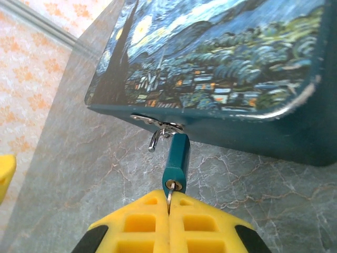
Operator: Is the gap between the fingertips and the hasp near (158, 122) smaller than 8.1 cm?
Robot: yes
